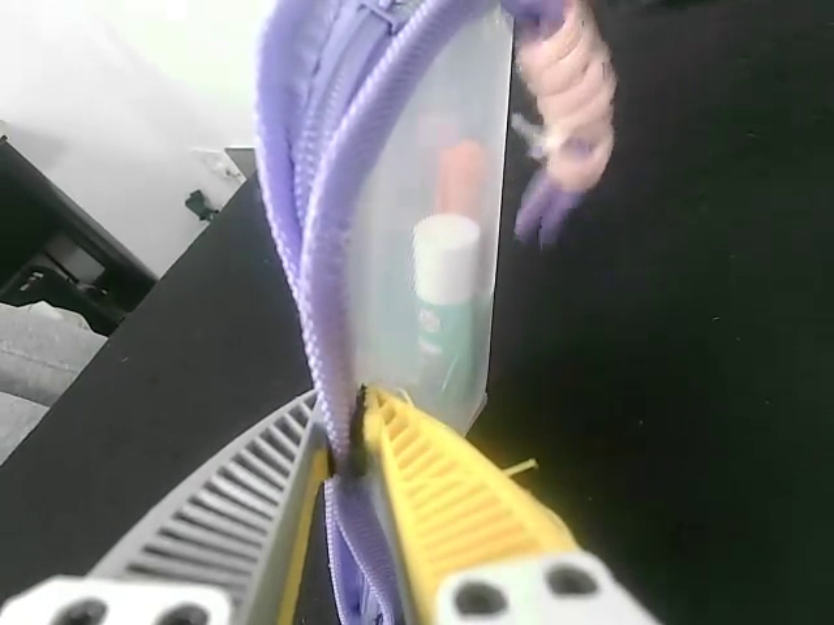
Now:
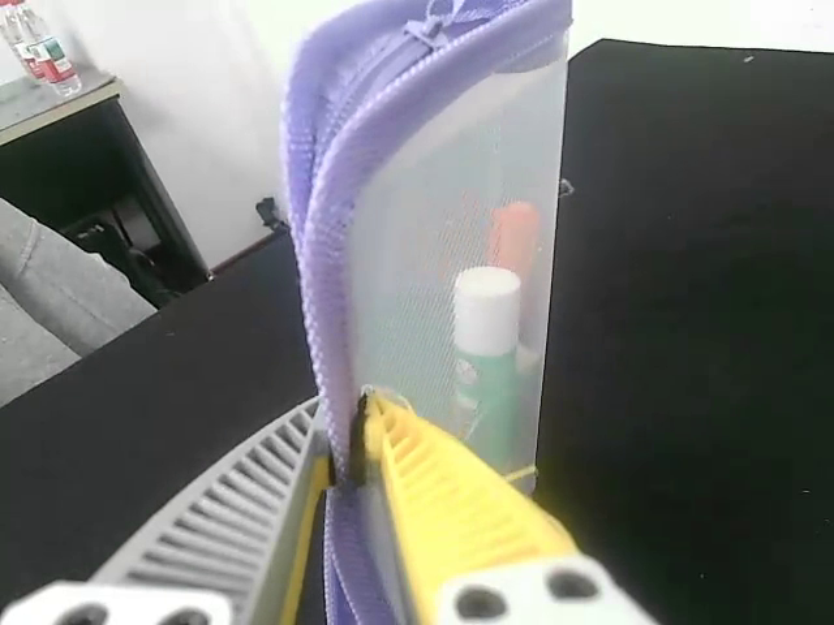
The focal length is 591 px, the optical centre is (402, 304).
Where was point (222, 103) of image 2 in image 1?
[112, 110]
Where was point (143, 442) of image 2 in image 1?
[131, 469]
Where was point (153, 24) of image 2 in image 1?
[13, 53]
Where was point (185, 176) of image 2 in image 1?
[103, 196]
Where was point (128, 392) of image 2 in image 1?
[102, 428]
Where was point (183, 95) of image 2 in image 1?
[70, 115]
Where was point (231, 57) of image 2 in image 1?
[104, 61]
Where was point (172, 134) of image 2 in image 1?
[74, 158]
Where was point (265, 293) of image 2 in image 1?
[201, 293]
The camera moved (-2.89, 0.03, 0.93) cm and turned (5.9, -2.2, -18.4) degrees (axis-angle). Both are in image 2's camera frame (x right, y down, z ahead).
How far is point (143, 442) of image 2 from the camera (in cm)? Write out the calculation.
Match in image 1: (131, 469)
Lens distortion: small
Without the rotation = (131, 469) rotated by (-5.9, 2.2, 18.4) degrees = (103, 439)
Disparity in x = 103 − 143 = -40 px
Pixels from centre = 103 − 402 = -299 px
Depth = (focal length × move right − pixels from centre × move ahead) ÷ disparity = (591 × (-2.89) − (-299) × 0.93) ÷ (-40) = (-1707.99 − (-278.07)) ÷ (-40) = -1429.92 ÷ (-40) = 35.7 cm
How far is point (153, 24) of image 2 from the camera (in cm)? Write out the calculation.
Match in image 1: (13, 53)
Lens distortion: small
Without the rotation = (13, 53) rotated by (-5.9, 2.2, 18.4) degrees = (143, 28)
Disparity in x = 143 − 153 = -10 px
Pixels from centre = 143 − 402 = -259 px
Depth = (focal length × move right − pixels from centre × move ahead) ÷ disparity = (591 × (-2.89) − (-259) × 0.93) ÷ (-10) = (-1707.99 − (-240.87)) ÷ (-10) = -1467.12 ÷ (-10) = 146.7 cm
